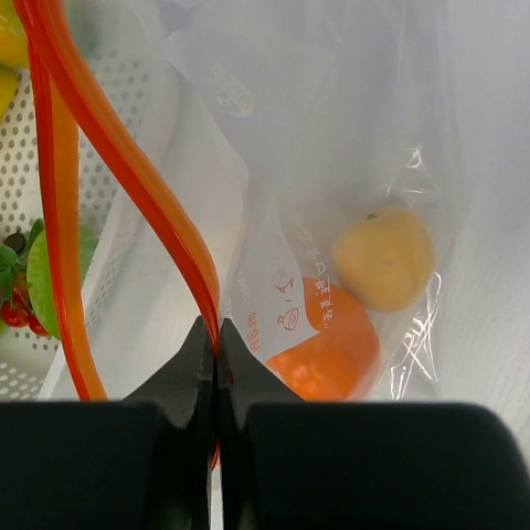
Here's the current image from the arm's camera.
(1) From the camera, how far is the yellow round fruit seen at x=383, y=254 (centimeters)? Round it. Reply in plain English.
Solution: In camera coordinates, the yellow round fruit seen at x=383, y=254 has a depth of 29 cm.
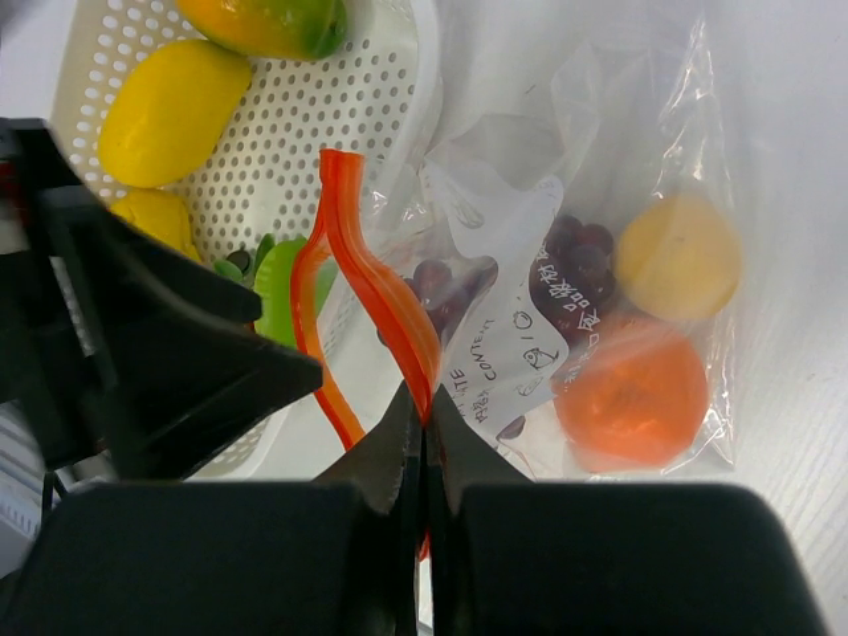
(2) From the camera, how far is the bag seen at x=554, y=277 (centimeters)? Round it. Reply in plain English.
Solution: In camera coordinates, the bag seen at x=554, y=277 has a depth of 28 cm.
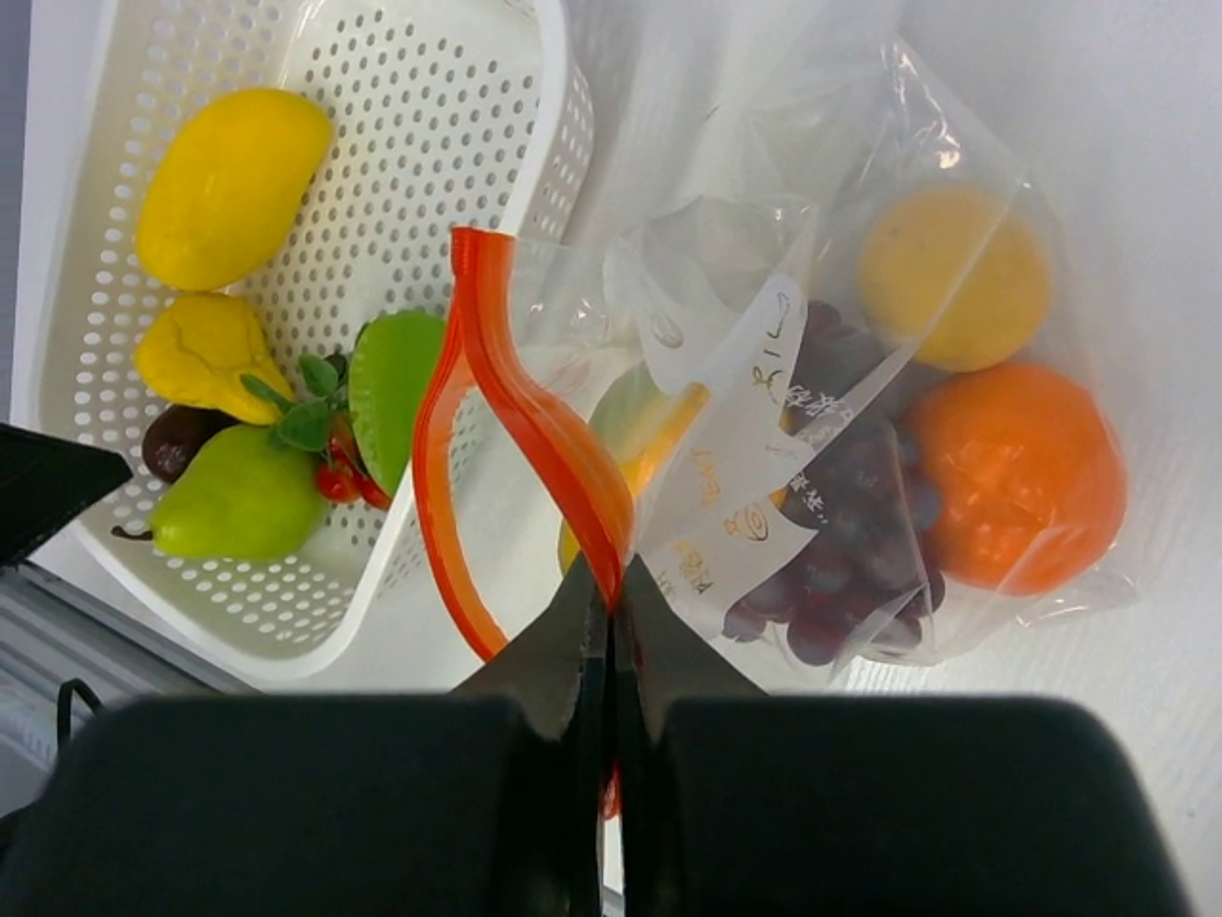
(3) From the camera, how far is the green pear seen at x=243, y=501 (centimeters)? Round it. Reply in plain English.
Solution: In camera coordinates, the green pear seen at x=243, y=501 has a depth of 38 cm.
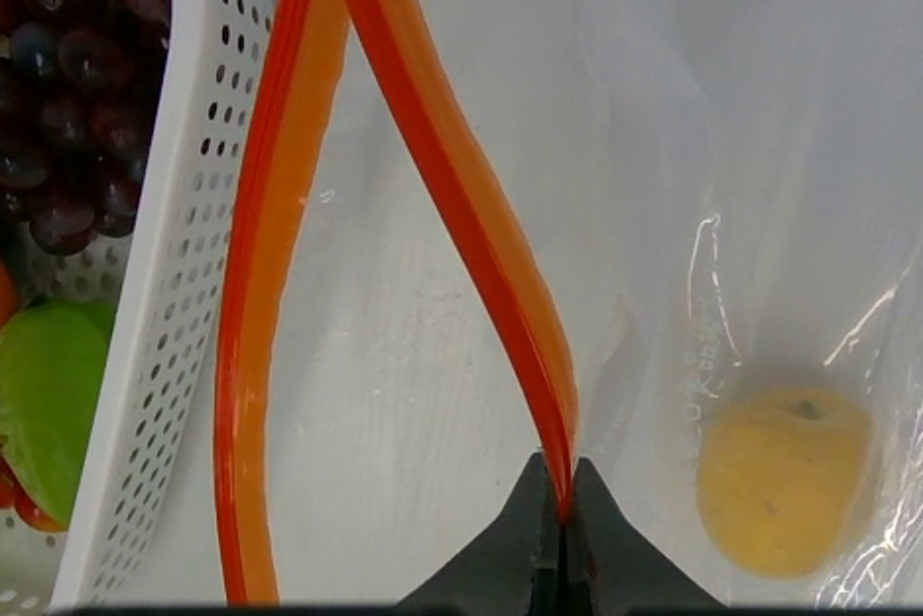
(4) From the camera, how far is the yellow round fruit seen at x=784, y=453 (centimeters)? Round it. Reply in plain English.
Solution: In camera coordinates, the yellow round fruit seen at x=784, y=453 has a depth of 25 cm.
